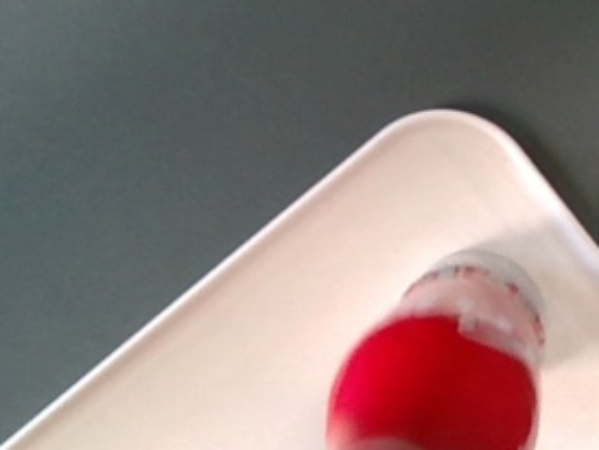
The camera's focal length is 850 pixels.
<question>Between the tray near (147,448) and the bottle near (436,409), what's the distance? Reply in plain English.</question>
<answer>My estimate is 7.8in.</answer>
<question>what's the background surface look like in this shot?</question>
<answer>It's a plain, dark grey surface.</answer>
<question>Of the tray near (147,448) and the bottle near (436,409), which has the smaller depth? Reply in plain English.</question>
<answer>The bottle is closer to the camera.</answer>
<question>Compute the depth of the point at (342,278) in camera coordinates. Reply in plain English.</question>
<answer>The point at (342,278) sits about 12.2in away.</answer>
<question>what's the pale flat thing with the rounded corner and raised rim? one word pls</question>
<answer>Tray</answer>
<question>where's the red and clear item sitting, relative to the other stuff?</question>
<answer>It's on the pale, rimmed tray.</answer>
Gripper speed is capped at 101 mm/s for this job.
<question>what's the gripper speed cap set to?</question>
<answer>101 mm/s</answer>
